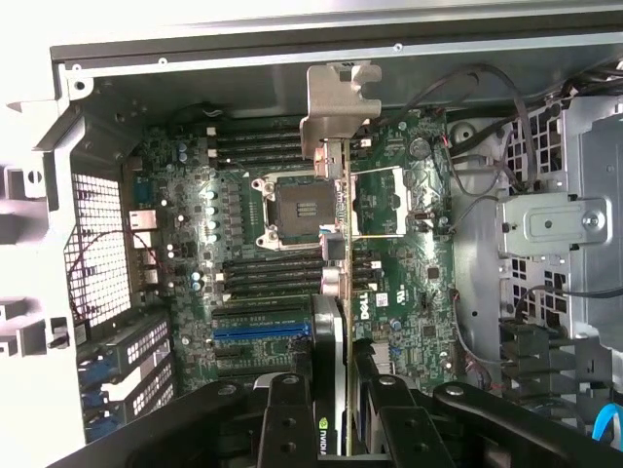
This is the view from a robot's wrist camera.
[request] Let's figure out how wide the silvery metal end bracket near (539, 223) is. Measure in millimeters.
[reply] 47 mm
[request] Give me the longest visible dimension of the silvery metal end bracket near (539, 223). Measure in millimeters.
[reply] 88 mm
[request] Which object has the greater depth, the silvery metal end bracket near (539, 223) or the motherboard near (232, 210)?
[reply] the motherboard
